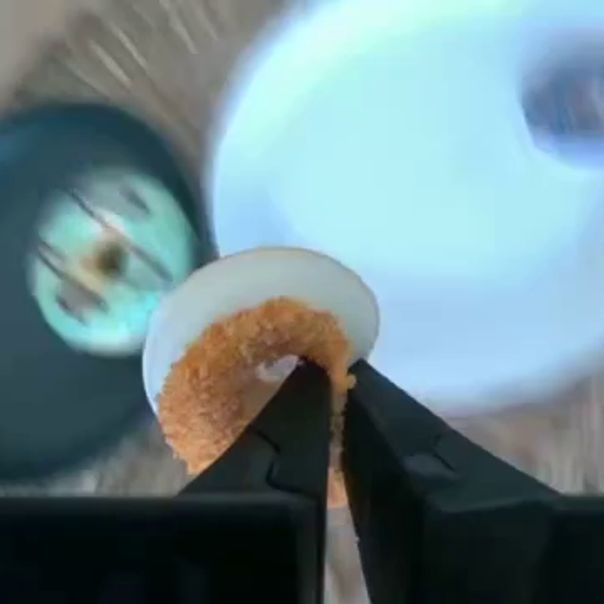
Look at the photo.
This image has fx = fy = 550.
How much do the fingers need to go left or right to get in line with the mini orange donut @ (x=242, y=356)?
left 1.8 centimetres
